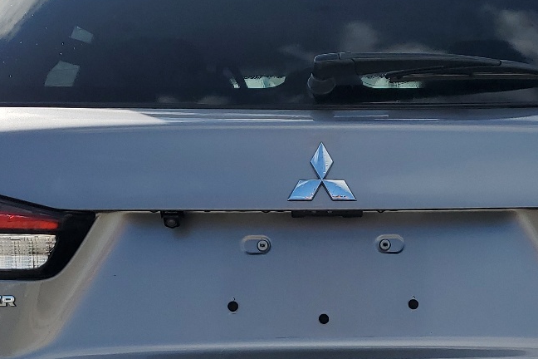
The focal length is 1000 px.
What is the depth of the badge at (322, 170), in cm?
140.0
